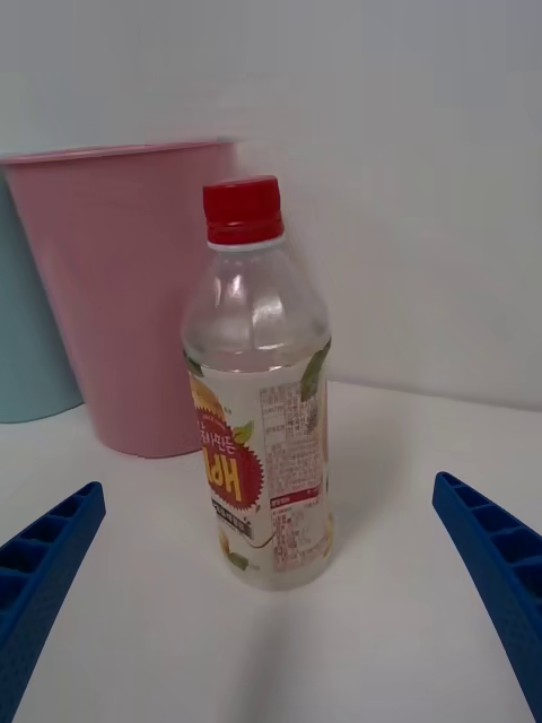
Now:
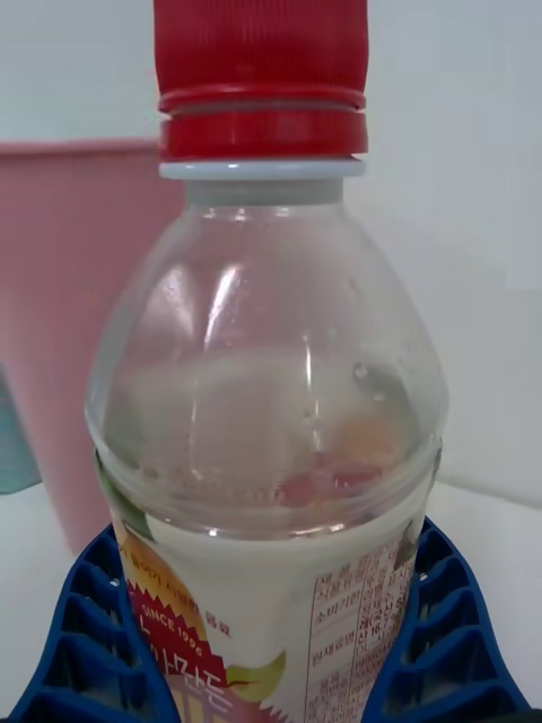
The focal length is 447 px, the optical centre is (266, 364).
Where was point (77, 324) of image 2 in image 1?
[111, 263]
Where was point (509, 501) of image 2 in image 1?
[420, 394]
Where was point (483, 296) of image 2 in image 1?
[383, 243]
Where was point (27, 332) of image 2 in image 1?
[80, 271]
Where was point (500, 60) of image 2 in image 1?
[372, 84]
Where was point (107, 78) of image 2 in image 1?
[108, 103]
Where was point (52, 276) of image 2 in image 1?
[96, 233]
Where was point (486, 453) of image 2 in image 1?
[400, 360]
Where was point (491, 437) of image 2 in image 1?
[402, 348]
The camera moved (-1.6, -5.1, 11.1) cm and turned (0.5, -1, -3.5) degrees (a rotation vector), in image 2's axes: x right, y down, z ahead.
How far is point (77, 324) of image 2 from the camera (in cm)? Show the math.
Match in image 1: (111, 263)
Lens distortion: small
With the camera's turn undone = (111, 263) rotated by (-0.5, 1, 3.5) degrees = (126, 259)
Parallax in y = 259 - 324 = -65 px
Pixels from centre = 259 - 364 = -105 px
Depth = (focal length · move down - pixels from centre · move ahead) / parallax = (447 · (-5.1) - (-105) · 11.1) / (-65) = (-2279.7 - (-1165.5)) / (-65) = -1114.2 / (-65) = 17.1 cm
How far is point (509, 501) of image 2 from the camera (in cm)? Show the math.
Match in image 1: (420, 394)
Lens distortion: small
With the camera's turn undone = (420, 394) rotated by (-0.5, 1, 3.5) degrees = (427, 408)
Parallax in y = 408 - 501 = -93 px
Pixels from centre = 408 - 364 = 44 px
Depth = (focal length · move down - pixels from centre · move ahead) / parallax = (447 · (-5.1) - 44 · 11.1) / (-93) = (-2279.7 - 488.4) / (-93) = -2768.1 / (-93) = 29.8 cm
